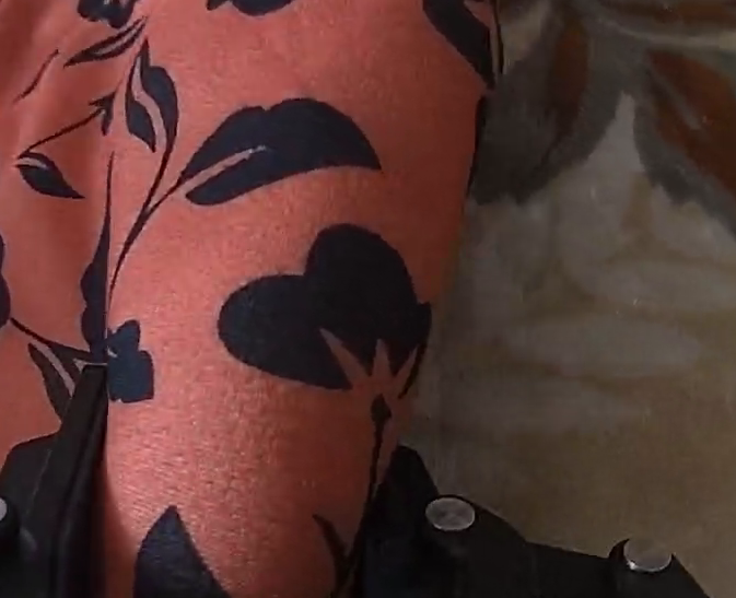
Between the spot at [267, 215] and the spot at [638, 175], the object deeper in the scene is the spot at [638, 175].
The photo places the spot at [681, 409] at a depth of 14 cm.
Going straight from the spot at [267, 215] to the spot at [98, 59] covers 11 cm.
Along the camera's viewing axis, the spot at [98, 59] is 17 cm out.
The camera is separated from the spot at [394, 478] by 10 cm.
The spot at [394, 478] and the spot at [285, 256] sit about 4 cm from each other.
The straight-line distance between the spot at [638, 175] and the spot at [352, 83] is 10 cm.
